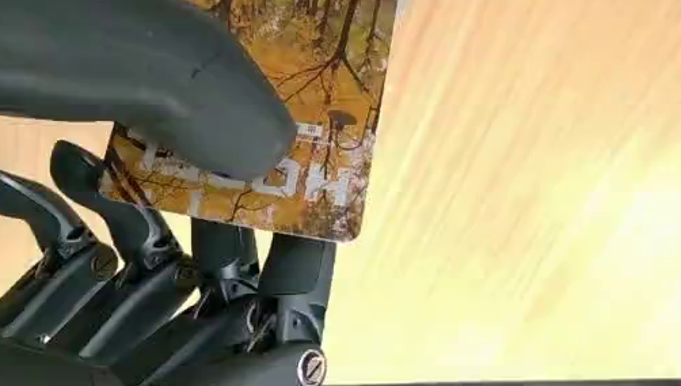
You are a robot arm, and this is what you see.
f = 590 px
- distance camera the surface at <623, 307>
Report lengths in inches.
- 16.5 in
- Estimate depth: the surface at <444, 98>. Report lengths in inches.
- 10.0 in
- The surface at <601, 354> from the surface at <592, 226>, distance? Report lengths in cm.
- 14.9 cm
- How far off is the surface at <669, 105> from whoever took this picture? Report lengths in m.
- 0.317 m
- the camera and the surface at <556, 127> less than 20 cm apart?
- no
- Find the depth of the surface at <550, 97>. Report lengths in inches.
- 11.0 in
